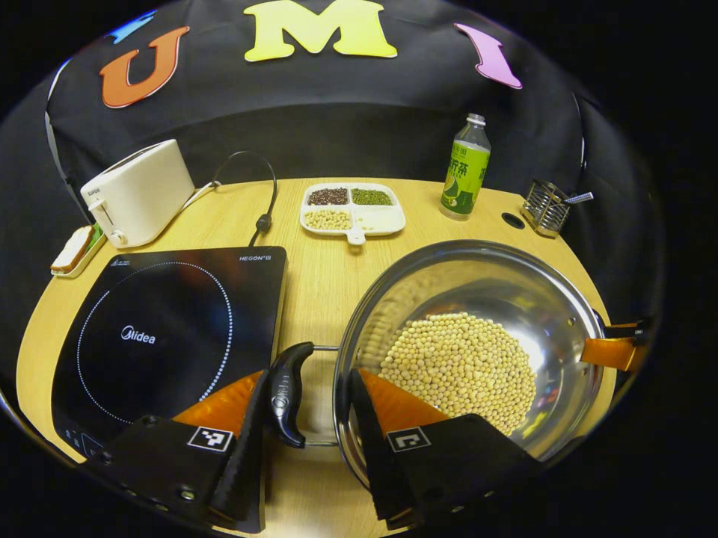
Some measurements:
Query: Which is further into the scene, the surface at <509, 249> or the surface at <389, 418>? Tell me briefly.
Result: The surface at <509, 249> is further.
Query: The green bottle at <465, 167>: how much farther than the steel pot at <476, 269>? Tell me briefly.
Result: 8.3 centimeters farther.
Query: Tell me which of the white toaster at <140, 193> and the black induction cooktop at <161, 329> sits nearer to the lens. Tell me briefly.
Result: Pretty sure it's the black induction cooktop.
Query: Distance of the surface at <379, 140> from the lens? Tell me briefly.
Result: Maybe 48.3 centimeters.
